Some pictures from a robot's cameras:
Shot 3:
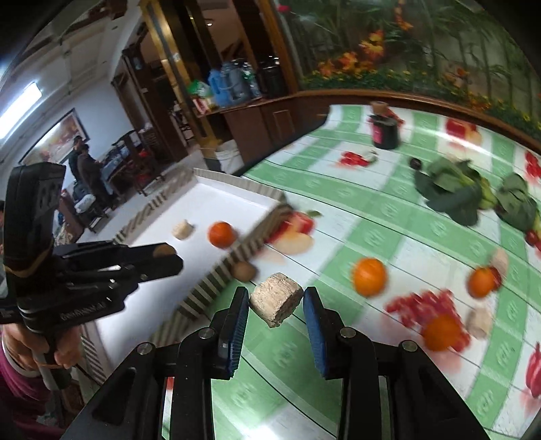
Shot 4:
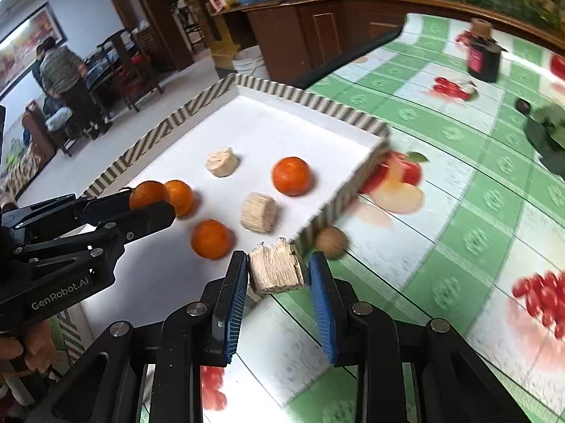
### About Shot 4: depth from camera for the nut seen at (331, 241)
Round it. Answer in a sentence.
The z-distance from the camera to the nut seen at (331, 241) is 7 in.

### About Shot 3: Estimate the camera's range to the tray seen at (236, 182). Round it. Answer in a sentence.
The tray seen at (236, 182) sits 12 in from the camera.

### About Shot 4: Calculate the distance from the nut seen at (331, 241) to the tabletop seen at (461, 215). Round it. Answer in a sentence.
The distance separating the nut seen at (331, 241) and the tabletop seen at (461, 215) is roughly 4 in.

